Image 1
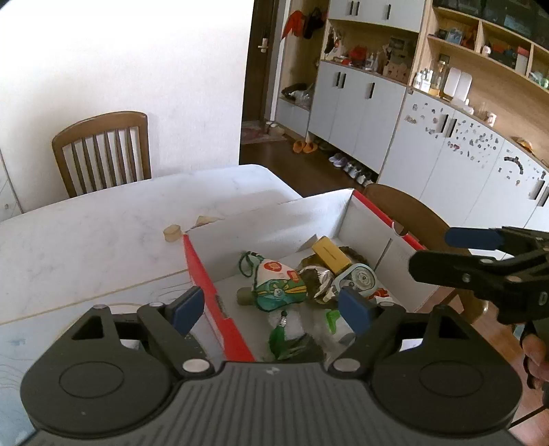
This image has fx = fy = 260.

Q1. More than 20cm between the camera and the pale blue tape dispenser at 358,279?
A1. Yes

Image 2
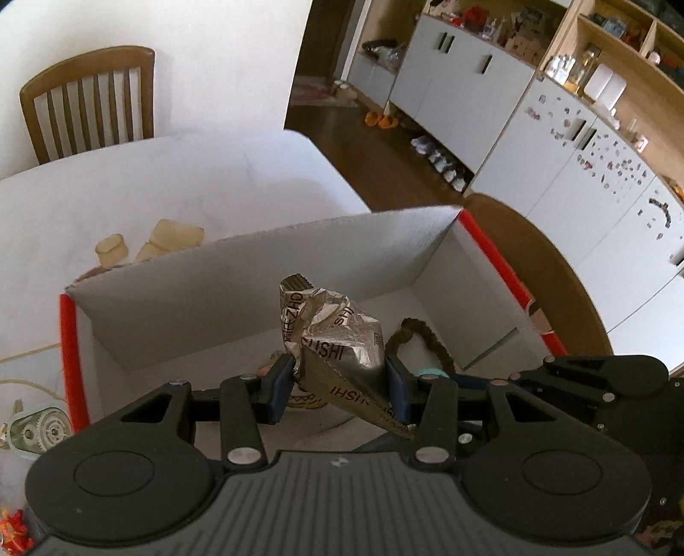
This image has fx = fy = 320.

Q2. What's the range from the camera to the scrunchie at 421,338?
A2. 28.3cm

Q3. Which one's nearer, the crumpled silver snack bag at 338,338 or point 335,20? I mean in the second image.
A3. The crumpled silver snack bag at 338,338

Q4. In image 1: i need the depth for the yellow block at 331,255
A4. 37.4cm

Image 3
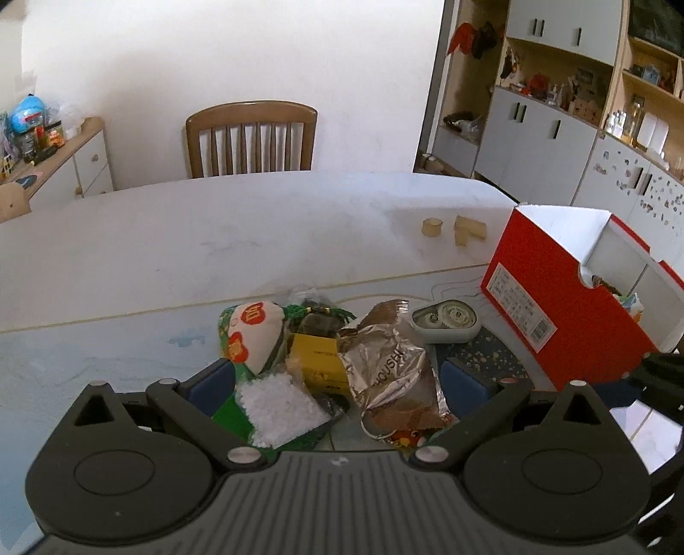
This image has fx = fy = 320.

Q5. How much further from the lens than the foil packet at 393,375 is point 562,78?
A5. 142.6cm

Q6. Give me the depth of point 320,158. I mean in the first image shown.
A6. 252.7cm

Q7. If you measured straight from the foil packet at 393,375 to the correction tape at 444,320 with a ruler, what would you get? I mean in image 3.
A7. 13.4cm

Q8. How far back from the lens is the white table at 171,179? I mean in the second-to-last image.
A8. 32.2cm

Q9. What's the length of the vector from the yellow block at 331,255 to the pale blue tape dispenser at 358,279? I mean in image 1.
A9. 5.8cm

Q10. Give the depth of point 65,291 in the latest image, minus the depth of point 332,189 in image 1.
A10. -182.9cm

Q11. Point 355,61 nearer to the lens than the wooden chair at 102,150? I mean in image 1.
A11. No

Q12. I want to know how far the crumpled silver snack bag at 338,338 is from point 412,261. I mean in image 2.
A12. 16.5cm

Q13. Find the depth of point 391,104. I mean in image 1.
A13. 164.4cm

